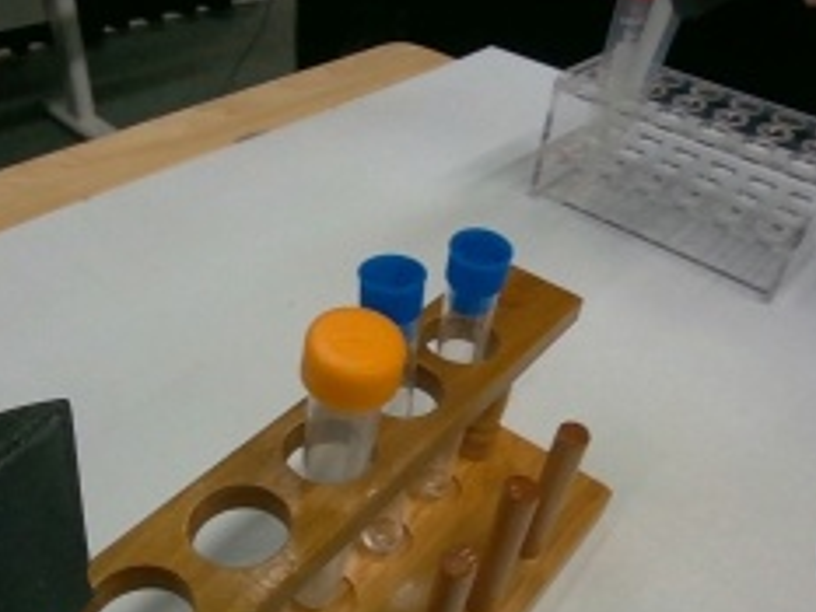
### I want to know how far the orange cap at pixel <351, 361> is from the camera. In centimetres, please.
15.2 centimetres

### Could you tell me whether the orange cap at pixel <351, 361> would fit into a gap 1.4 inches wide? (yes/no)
Yes

